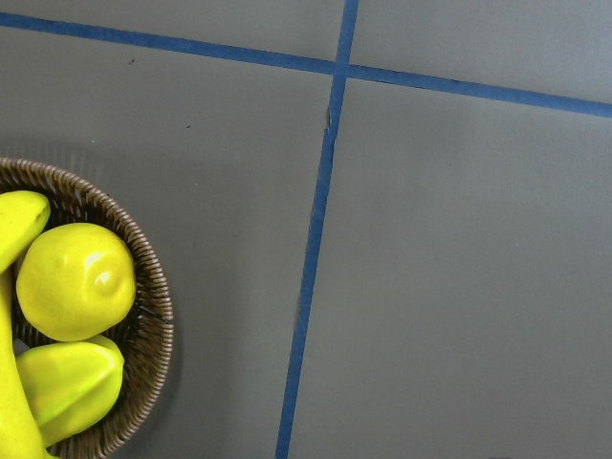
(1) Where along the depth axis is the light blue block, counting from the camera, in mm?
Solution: no light blue block in this image
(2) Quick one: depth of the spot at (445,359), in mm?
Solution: 359
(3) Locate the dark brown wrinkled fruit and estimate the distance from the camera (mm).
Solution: no dark brown wrinkled fruit in this image
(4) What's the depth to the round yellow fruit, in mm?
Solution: 275
